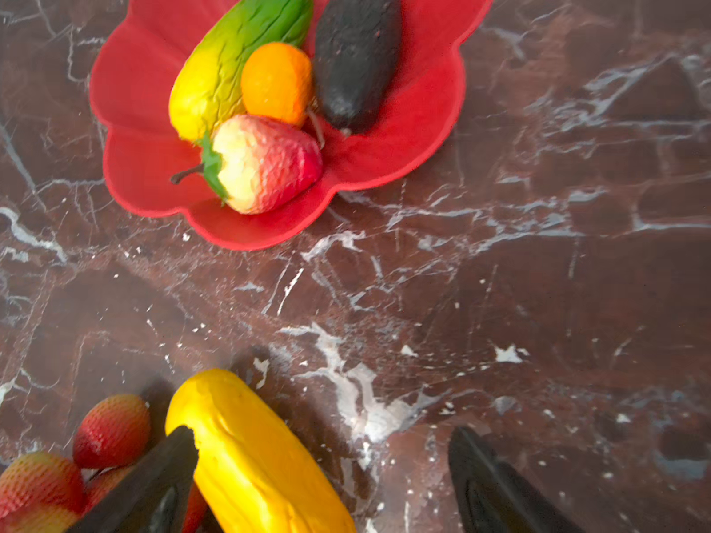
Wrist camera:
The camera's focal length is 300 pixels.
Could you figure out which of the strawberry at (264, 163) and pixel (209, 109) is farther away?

Pixel (209, 109).

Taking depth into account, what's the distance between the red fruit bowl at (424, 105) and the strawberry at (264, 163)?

9.0 centimeters.

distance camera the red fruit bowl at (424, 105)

16.8 centimeters.

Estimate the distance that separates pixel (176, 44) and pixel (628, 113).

30.4 centimeters.

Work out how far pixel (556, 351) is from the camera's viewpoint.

16.7 centimeters.

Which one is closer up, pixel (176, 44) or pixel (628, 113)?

Pixel (628, 113).

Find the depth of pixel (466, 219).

18.7 centimeters.

